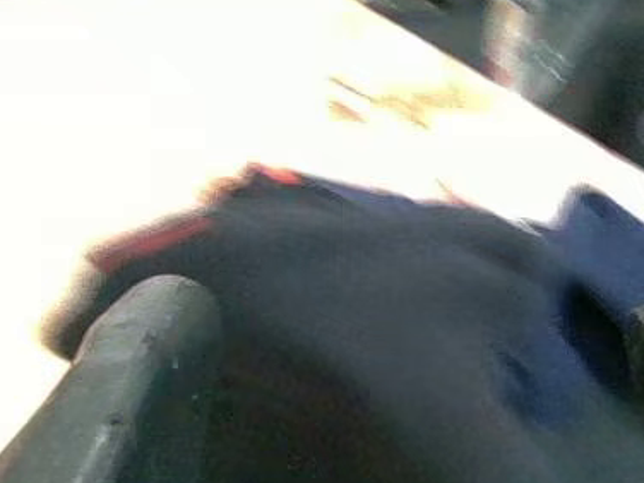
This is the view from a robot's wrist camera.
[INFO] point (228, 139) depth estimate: 0.44 m
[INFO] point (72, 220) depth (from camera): 0.36 m
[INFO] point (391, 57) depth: 0.59 m
